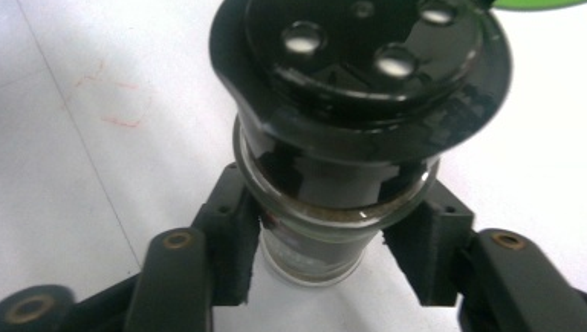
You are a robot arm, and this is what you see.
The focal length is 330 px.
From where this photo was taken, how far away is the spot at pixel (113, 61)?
0.178 m
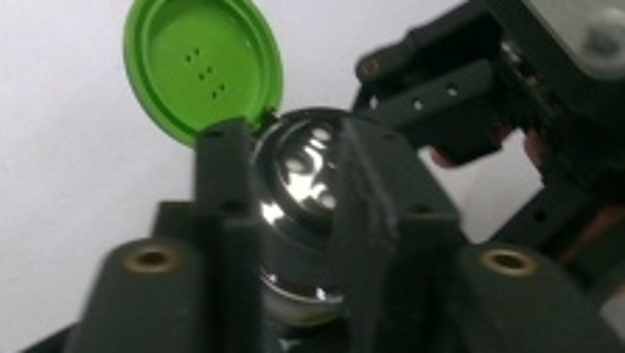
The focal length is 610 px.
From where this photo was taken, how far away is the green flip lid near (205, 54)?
0.146 m
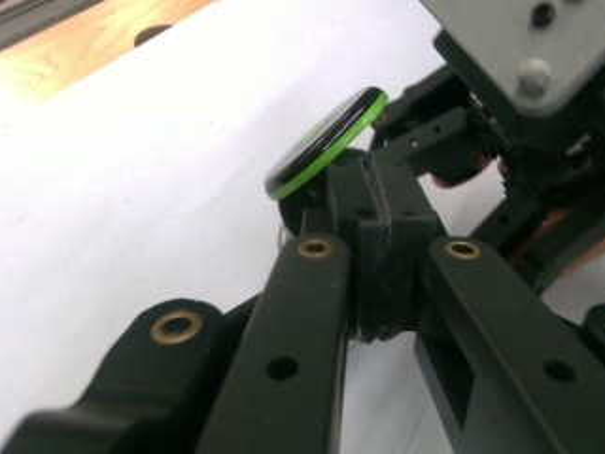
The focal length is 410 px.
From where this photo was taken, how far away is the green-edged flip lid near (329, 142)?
0.123 m
